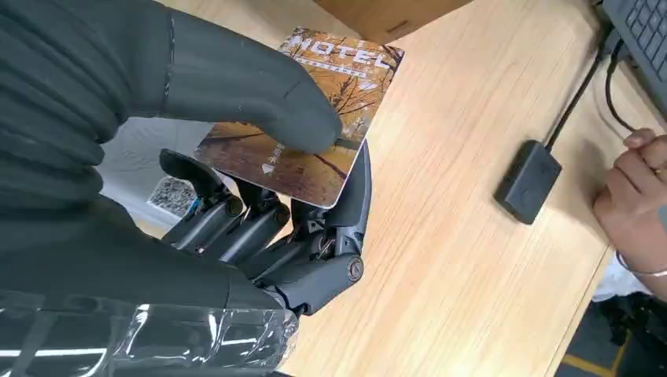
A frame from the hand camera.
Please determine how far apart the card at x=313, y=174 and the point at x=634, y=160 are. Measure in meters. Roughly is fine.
0.35 m.
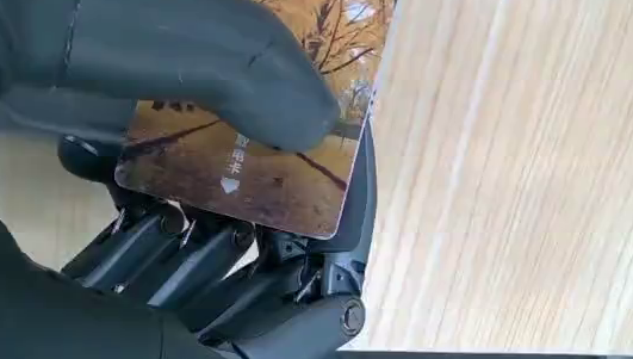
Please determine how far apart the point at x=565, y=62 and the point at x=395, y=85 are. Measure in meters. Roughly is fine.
0.07 m.
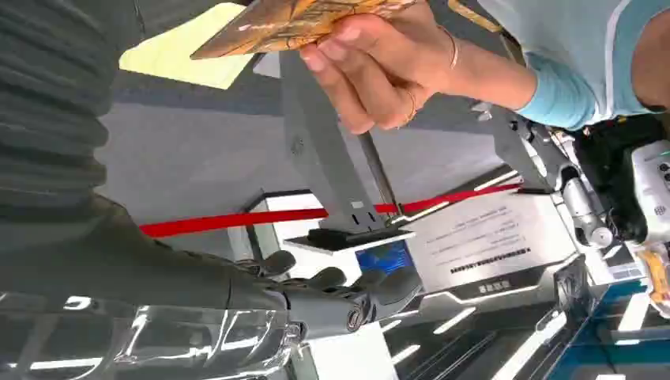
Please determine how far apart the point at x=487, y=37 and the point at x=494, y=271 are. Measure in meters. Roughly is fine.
3.38 m.
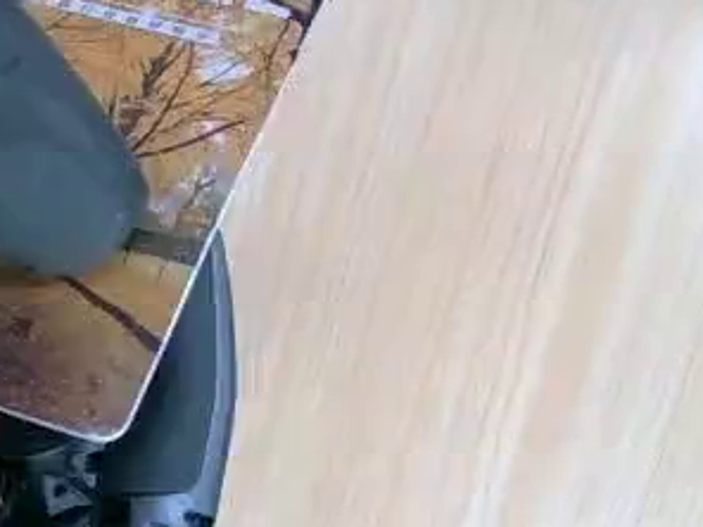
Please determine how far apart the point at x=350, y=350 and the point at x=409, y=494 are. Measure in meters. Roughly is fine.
0.05 m.
